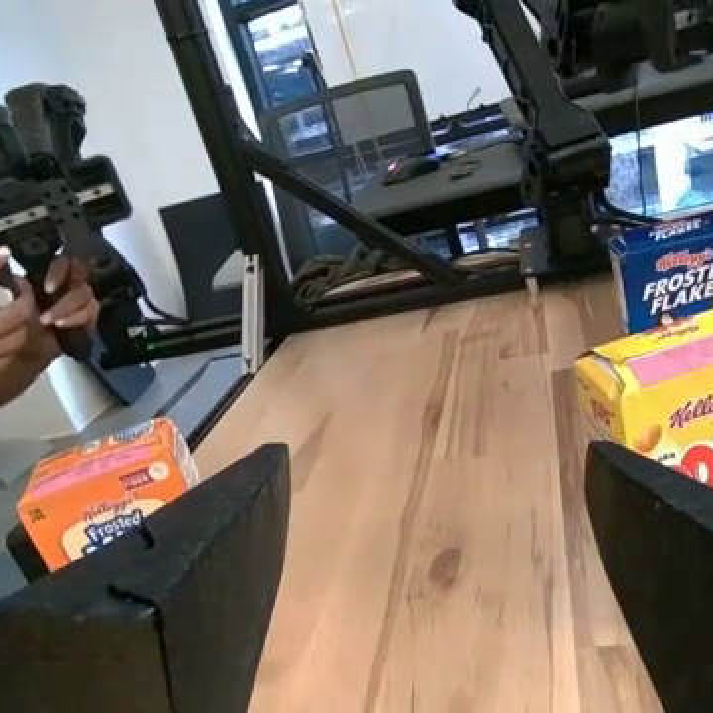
From this vantage point, how far off is the blue box at (682, 260)? Use inches.

14.8

how far left-right is the blue box at (682, 260) relative to the hand
Use inches.

6.4 to the right

